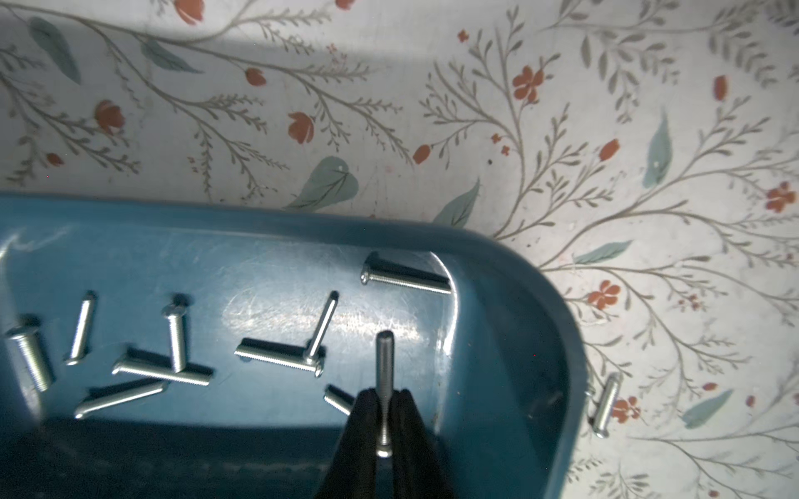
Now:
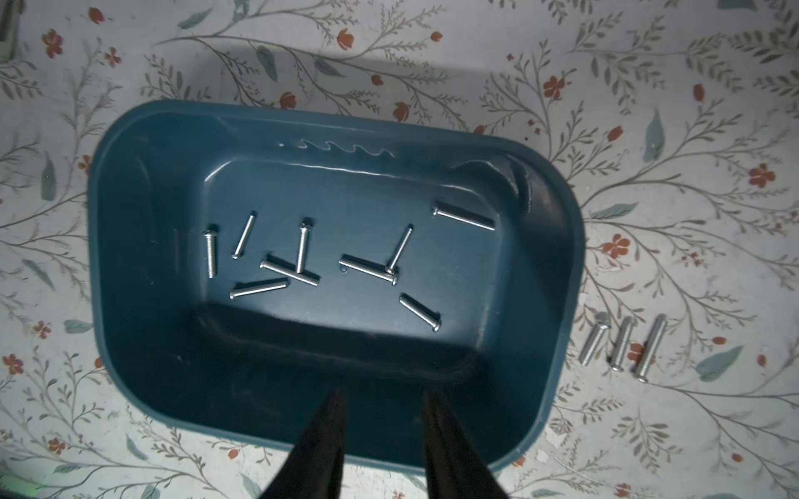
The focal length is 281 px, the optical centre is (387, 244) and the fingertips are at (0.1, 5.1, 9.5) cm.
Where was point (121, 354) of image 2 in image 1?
out of view
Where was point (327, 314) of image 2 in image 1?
[233, 414]
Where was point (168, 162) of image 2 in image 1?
out of view
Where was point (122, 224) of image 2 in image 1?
out of view
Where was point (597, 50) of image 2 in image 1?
[590, 24]
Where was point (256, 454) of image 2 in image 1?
out of view
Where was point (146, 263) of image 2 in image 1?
out of view
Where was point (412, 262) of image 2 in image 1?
[341, 341]
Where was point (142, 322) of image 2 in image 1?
out of view
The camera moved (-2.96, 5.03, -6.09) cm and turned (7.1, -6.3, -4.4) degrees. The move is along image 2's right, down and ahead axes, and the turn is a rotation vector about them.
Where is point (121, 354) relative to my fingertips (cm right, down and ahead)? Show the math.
In image 1: out of view, so can't triangulate
Estimated depth ~ 16.1 cm
Right of the camera ~ -15.3 cm
Down from the camera ~ 5.9 cm
Offset = (right, down, depth) - fingertips = (-15.3, 5.9, 16.1) - (0.1, 5.1, 9.5) = (-15.4, 0.8, 6.6) cm
Between the fingers? no
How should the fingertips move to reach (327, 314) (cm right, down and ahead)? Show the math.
In image 1: (233, 414)
Lens distortion: small
Corrected for the turn = (233, 414) rotated by (-7.1, 6.3, 4.4) degrees = (246, 442)
Shift in y = 442 - 314 = 128 px
Pixels from centre = 442 - 244 = 198 px
Depth = (focal length * move down - pixels from centre * move ahead) / shift = (281 * 5.03 - 198 * (-6.09)) / 128 = (1413.43 - (-1205.82)) / 128 = 2619.25 / 128 = 20.5 cm
Right of the camera ~ -4.4 cm
Down from the camera ~ 4.8 cm
Offset = (right, down, depth) - fingertips = (-4.4, 4.8, 20.5) - (0.1, 5.1, 9.5) = (-4.5, -0.3, 11.0) cm
Between the fingers? no
